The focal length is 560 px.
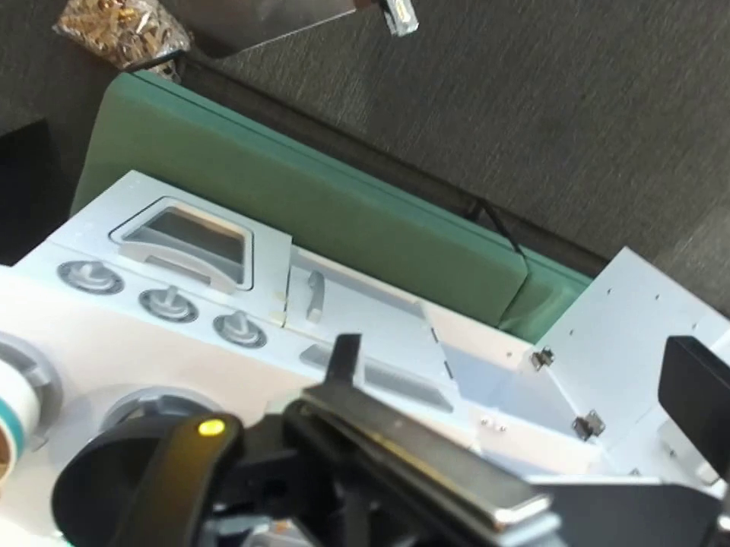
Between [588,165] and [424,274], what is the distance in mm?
627

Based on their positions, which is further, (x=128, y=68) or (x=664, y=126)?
(x=664, y=126)

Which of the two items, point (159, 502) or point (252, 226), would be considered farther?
point (252, 226)

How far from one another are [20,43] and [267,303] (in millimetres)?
932

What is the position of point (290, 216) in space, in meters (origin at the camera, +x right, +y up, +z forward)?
(-0.121, 0.093, 0.922)

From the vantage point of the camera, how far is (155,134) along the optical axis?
0.868m

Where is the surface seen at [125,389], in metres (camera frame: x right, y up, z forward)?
(-0.230, -0.112, 0.559)

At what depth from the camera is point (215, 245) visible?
0.745m

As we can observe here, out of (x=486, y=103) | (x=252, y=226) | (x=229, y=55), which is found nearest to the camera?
(x=229, y=55)

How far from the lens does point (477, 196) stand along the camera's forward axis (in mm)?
1357

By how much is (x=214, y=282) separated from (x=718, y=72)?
49.01 inches

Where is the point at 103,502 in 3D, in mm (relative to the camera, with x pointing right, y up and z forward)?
(-246, -217, 548)

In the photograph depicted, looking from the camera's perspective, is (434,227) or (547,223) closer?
(434,227)

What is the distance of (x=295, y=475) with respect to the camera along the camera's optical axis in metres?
0.110

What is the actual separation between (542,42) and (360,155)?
1.560 feet

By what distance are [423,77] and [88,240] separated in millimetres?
849

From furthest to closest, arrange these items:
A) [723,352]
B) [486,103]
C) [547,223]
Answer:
[547,223] → [486,103] → [723,352]

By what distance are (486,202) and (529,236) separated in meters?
0.154

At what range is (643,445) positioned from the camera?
71.8 centimetres

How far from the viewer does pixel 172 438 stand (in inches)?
3.89

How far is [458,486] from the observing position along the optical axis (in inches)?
3.10

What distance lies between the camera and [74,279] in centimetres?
53.8

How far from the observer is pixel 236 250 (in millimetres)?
767
